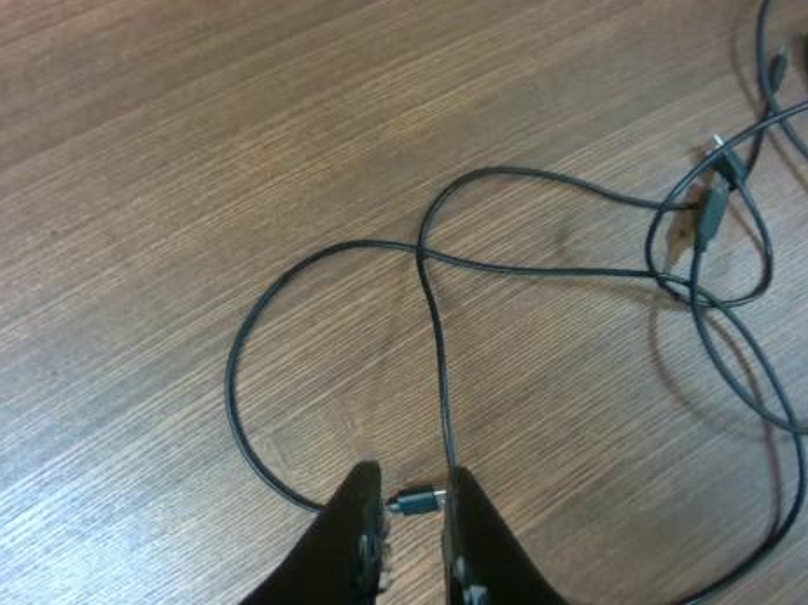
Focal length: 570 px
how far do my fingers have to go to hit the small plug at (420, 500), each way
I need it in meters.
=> right 0.001 m, down 0.132 m and forward 0.124 m
